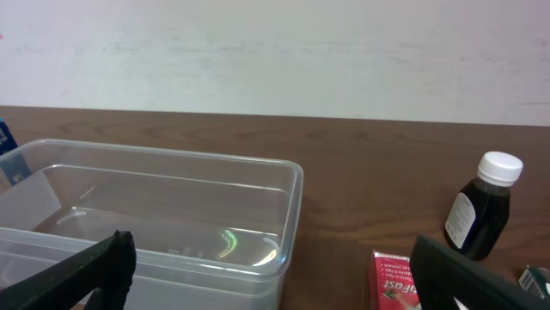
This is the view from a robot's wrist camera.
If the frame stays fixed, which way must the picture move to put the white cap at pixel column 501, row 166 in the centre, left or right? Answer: Left.
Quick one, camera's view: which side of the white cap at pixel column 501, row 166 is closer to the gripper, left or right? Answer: Left.
